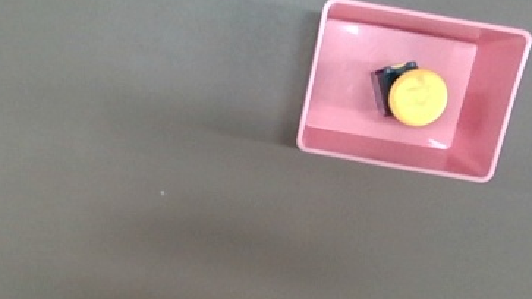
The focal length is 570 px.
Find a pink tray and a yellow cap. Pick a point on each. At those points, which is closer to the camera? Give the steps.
Pink tray: at (478, 57), depth ≈ 45.1 cm
Yellow cap: at (419, 91), depth ≈ 38.8 cm
Compare the depths: 38.8 < 45.1
Closer to the camera: yellow cap
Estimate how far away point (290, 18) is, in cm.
45.9
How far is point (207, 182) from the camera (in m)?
0.496
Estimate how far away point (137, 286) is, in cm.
52.3
